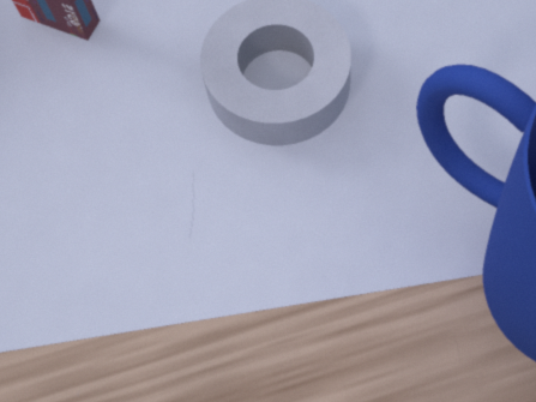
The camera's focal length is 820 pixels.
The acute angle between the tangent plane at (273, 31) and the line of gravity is 0°.
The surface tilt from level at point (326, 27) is 0°.
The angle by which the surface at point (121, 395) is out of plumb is 90°.
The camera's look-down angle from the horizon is 66°.
